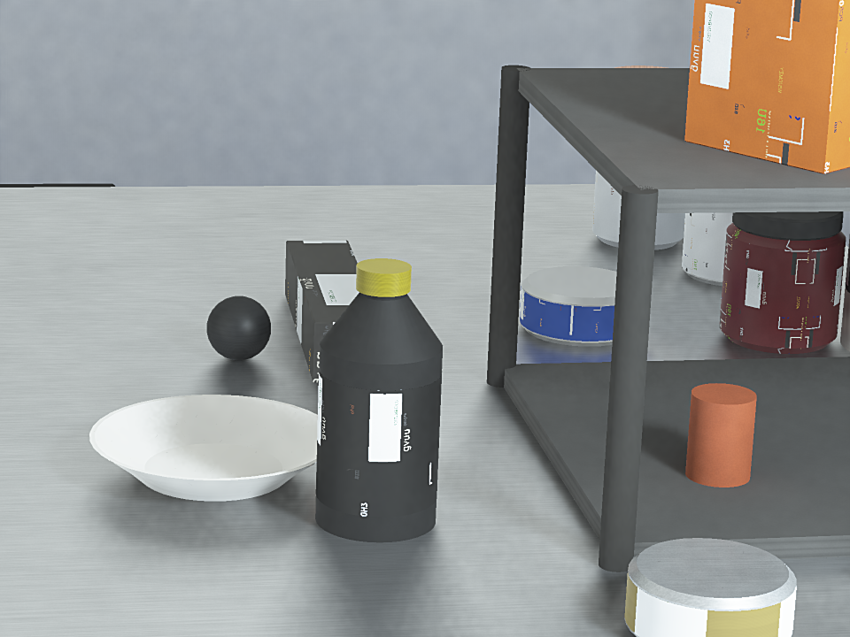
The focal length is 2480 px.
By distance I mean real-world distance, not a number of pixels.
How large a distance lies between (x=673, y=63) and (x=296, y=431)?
3.344 metres

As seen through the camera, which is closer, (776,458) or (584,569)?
(584,569)

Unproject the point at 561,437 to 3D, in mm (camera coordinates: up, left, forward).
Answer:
(-72, -82, 1490)

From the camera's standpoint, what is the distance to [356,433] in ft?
4.395

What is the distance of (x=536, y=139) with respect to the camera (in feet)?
15.543

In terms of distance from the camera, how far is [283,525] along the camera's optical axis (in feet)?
4.513

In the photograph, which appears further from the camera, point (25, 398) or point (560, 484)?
point (25, 398)

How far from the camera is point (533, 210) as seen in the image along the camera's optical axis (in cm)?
204.7

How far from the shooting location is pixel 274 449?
1471mm

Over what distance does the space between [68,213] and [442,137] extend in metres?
2.761

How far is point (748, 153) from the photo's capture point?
135.3 cm

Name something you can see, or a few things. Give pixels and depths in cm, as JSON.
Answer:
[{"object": "can", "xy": [709, 591], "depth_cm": 122.2}, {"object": "cylinder", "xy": [721, 434], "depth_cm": 141.1}]

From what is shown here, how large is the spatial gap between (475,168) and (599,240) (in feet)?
9.131

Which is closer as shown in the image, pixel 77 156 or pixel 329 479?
pixel 329 479

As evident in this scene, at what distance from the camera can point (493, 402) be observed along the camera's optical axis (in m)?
1.584

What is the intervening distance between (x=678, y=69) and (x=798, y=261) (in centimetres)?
18.3

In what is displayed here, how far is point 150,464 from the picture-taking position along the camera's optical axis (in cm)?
144.5

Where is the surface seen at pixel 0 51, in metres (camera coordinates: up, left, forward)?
(0.491, 0.781, 4.556)
